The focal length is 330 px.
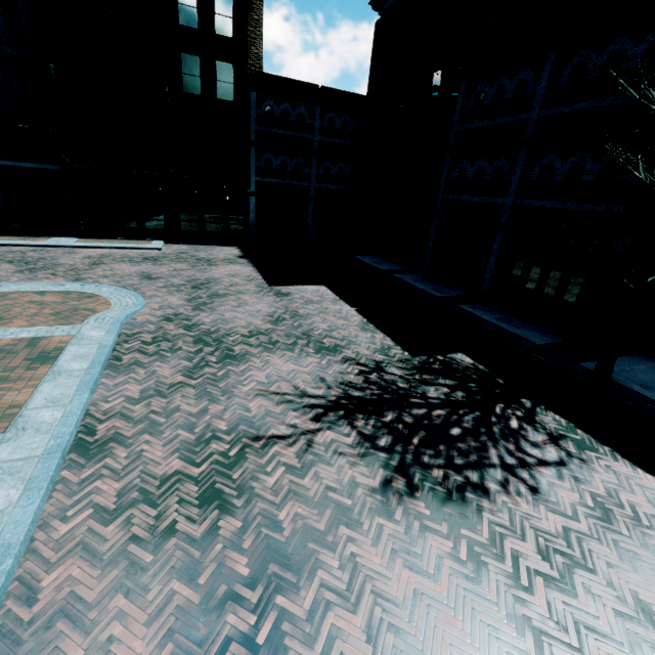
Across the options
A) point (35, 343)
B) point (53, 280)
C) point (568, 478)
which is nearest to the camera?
point (568, 478)

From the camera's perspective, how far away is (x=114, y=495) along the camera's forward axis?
4387 millimetres

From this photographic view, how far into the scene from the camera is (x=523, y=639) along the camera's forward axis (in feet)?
11.0

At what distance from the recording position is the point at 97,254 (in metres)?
16.5

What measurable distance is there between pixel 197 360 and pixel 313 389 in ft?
9.66

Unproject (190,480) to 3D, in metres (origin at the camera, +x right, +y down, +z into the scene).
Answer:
(-1.97, 2.20, 4.72)

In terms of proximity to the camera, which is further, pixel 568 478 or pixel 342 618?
pixel 568 478

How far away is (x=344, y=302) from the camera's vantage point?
1302 centimetres

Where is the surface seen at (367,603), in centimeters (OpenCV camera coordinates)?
(43, 295, 351)

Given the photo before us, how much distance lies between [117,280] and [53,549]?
11350 millimetres

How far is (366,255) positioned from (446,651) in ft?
69.7

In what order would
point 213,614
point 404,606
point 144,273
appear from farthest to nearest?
point 144,273, point 404,606, point 213,614

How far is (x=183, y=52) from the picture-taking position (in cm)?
1786

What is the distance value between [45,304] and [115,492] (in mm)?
8235

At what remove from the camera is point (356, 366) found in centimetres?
827

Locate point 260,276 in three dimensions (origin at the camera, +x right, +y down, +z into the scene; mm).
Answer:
(-3155, -2384, 15414)

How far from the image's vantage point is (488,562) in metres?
4.03

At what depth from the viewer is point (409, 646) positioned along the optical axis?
3207 mm

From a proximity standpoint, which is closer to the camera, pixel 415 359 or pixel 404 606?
pixel 404 606

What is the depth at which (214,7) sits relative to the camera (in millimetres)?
17594

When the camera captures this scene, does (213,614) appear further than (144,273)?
No

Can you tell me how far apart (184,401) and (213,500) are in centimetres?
244

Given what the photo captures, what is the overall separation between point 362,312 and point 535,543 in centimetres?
862
